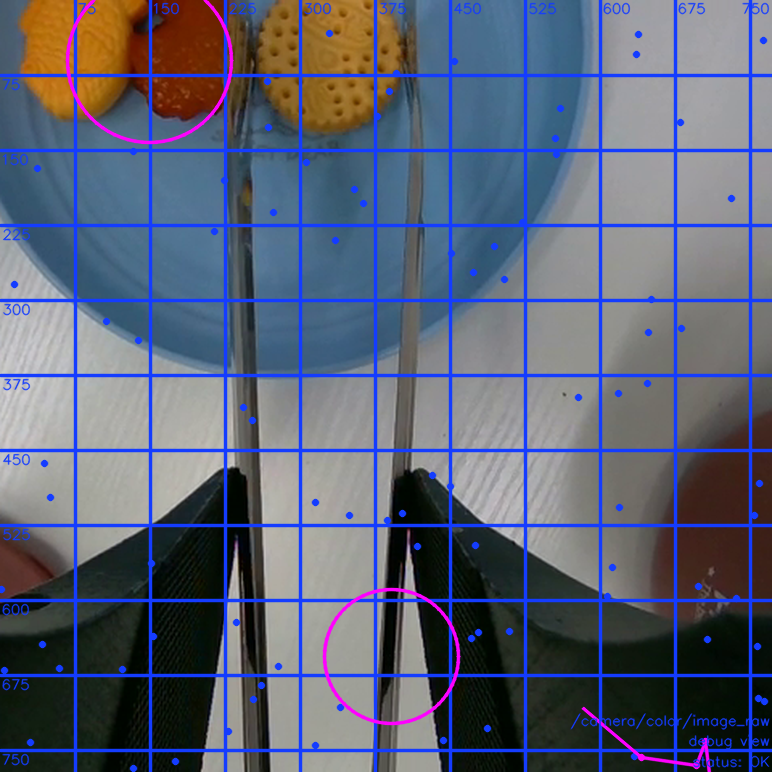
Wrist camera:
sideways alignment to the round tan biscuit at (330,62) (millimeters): right: 2
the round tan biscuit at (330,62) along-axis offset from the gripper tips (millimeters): 134
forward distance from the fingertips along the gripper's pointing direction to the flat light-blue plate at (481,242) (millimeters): 98
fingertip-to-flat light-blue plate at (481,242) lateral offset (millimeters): right: 54
